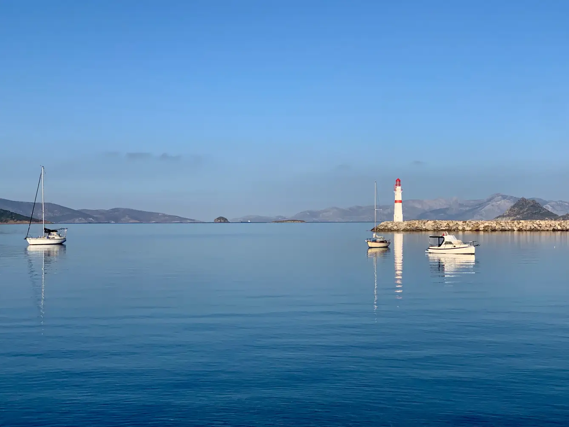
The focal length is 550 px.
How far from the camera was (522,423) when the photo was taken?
1324cm

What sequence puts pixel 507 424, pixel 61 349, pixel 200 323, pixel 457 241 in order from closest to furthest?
1. pixel 507 424
2. pixel 61 349
3. pixel 200 323
4. pixel 457 241

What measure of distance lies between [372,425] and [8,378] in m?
11.2

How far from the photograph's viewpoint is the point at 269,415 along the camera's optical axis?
13.7 meters

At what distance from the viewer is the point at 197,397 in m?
15.0

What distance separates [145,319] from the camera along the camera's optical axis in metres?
27.3

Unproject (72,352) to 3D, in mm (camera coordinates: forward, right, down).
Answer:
(20256, -7786, 5099)

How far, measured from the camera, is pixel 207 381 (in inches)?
645

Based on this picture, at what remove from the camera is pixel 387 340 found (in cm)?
2208

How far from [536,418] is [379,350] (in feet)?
23.8

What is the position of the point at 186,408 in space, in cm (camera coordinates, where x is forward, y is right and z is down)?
(1412, -251, 500)

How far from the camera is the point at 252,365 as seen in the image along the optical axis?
18207mm

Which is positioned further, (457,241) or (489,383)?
(457,241)

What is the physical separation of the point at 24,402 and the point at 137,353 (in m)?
5.62

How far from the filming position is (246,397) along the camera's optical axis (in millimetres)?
14996

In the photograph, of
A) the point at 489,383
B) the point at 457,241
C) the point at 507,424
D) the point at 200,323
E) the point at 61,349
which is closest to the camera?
the point at 507,424

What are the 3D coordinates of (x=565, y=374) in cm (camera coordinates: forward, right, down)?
(1710, 863, 496)

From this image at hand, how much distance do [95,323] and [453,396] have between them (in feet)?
57.4

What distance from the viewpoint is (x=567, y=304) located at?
32.2 m

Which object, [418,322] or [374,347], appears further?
[418,322]

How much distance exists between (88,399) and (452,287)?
102ft

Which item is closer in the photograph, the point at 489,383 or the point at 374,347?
the point at 489,383

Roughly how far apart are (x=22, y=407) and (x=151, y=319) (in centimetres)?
1314
